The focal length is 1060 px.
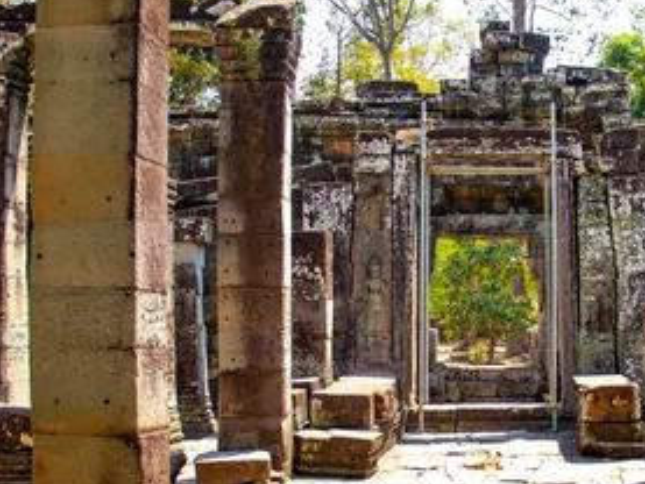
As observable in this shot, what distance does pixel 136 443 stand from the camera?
219 inches

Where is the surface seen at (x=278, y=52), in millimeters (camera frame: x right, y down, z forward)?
(-377, -1685, 9743)

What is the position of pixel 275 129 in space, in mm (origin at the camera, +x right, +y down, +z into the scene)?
(-404, -1007, 9758)

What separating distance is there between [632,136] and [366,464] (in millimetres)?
7338

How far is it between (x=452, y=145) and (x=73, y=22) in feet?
29.6

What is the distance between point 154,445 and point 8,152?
272 inches

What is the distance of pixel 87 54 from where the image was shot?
5.76m

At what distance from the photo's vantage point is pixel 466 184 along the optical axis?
55.5 ft

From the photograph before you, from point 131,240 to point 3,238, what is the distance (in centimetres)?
638

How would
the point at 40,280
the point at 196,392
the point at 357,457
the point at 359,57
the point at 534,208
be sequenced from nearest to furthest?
the point at 40,280
the point at 357,457
the point at 196,392
the point at 534,208
the point at 359,57

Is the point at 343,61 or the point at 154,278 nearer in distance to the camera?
the point at 154,278

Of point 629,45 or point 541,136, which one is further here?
point 629,45

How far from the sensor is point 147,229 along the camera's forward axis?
579 centimetres

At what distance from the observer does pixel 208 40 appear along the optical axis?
10.6 m

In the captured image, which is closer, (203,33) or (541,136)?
(203,33)

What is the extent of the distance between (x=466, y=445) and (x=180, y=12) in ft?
18.7

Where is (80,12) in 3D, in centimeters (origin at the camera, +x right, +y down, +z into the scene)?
(-123, -117, 578)

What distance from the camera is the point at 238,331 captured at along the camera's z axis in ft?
31.9

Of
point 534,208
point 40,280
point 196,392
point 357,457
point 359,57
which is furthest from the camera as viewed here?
point 359,57

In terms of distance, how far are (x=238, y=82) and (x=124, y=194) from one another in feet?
14.0

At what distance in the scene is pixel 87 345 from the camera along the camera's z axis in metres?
5.71

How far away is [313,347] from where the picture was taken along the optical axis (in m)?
12.4

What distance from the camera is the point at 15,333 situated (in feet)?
37.7
